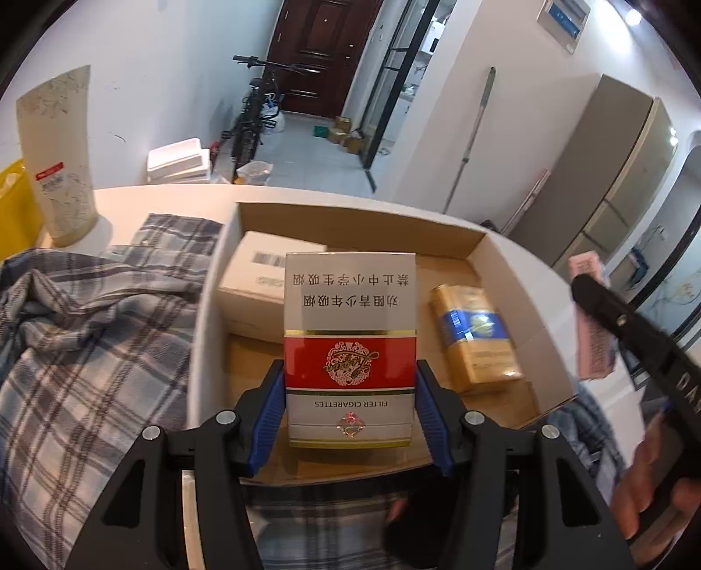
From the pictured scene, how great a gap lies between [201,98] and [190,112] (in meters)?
0.18

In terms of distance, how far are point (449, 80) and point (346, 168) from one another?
1.41 m

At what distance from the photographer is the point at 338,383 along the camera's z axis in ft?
0.35

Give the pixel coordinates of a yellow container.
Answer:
(13, 206)

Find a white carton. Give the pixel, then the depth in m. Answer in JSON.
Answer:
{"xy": [259, 281], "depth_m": 0.133}

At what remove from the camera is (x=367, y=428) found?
105mm

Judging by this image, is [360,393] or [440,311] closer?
[360,393]

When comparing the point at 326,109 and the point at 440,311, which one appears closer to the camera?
the point at 440,311

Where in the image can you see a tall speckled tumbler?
(57,154)

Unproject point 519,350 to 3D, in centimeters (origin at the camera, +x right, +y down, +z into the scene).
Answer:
(14.7, 4.8, 19.7)

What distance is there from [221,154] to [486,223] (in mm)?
1878

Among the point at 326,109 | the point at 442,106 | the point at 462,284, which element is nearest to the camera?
the point at 462,284

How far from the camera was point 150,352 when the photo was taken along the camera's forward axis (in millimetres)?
131

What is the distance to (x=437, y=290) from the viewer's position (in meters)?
0.21

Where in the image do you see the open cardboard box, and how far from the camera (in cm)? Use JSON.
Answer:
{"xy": [517, 281], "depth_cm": 20.9}

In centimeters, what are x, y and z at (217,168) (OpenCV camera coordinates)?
(-86.2, -83.2, 145.9)

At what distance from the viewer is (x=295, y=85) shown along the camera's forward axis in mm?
2759

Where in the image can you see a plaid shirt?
[88, 333]

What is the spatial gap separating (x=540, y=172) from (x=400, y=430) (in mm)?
1879

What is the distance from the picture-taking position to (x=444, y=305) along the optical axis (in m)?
0.20

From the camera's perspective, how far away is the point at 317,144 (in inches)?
96.71

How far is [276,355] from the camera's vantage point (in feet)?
0.51
